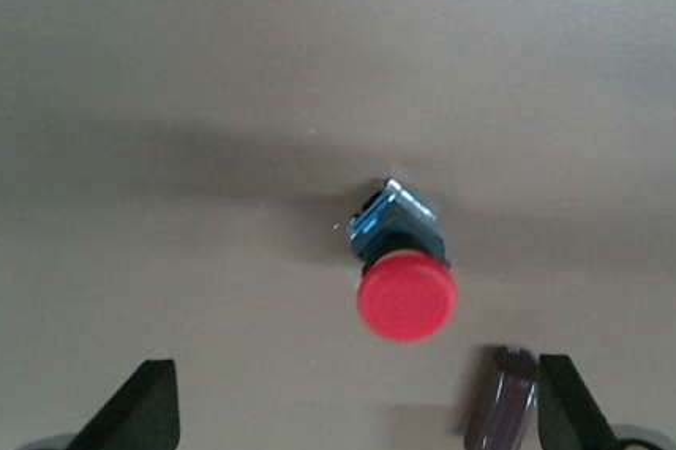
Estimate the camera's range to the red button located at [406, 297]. Roughly 22.8 centimeters
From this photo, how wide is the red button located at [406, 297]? Roughly 3.7 centimeters
